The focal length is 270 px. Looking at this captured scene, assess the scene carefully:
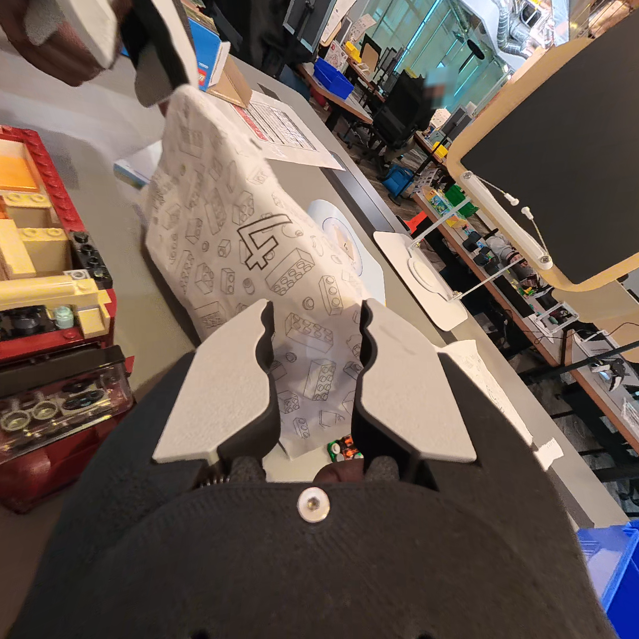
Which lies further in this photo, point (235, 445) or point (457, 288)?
point (457, 288)

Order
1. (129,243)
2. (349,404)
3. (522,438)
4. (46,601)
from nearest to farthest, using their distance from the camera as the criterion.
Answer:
1. (46,601)
2. (522,438)
3. (349,404)
4. (129,243)

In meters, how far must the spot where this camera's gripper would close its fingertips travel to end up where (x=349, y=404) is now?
0.063

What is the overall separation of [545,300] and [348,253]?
2.074 meters

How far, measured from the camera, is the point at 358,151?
4093mm

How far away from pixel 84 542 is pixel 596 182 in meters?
0.620

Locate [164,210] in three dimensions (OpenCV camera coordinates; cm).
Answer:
(-11.0, -7.8, 19.1)

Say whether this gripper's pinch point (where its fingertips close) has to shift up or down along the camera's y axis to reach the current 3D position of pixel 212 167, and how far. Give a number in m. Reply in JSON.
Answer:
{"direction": "up", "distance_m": 0.084}

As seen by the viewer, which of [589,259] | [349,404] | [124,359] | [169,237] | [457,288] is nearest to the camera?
[124,359]

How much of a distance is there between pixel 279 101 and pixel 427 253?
3.199 m

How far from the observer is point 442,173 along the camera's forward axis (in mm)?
4571

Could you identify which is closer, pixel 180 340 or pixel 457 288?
pixel 180 340

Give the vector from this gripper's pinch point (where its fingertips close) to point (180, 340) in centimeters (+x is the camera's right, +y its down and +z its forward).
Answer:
(-10.2, 2.4, 5.5)

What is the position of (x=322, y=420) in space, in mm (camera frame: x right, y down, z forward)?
(2, 63, 166)

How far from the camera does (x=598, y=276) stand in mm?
403

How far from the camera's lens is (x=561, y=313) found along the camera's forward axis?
1623 millimetres

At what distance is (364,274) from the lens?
1.232 feet

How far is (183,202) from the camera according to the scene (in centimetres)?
18.1

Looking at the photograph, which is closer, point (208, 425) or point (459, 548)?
point (459, 548)

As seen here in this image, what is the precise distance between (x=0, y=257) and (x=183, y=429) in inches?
5.27

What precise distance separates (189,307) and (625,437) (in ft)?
6.196

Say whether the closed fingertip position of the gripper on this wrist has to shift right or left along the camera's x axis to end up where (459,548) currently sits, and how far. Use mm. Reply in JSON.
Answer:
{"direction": "right", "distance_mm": 24}

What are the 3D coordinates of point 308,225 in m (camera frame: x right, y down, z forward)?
(-0.006, -0.054, 0.153)

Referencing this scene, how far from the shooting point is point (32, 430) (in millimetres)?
106

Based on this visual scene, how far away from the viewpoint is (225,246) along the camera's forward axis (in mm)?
166

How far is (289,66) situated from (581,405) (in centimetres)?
270.5

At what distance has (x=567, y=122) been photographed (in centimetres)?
41.0
